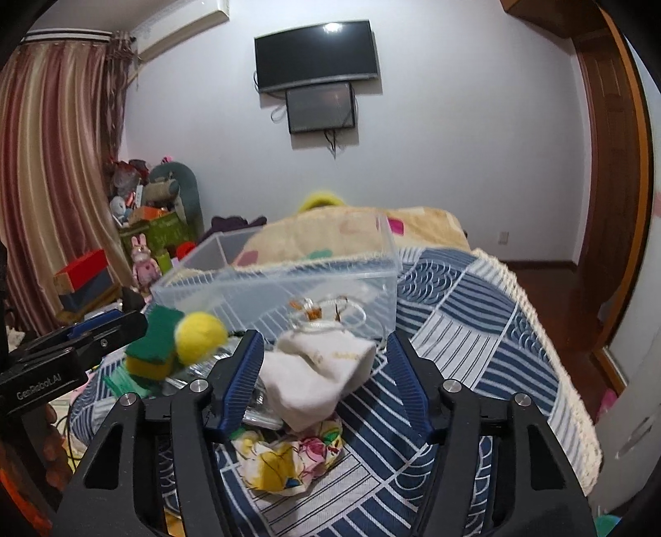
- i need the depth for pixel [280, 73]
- About 118.5cm.
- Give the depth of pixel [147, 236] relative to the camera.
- About 134.9cm.
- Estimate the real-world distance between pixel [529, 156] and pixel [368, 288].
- About 189.8cm.
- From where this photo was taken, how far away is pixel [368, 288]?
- About 20.3cm.
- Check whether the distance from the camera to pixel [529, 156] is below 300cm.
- Yes.
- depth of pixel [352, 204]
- About 160.0cm.
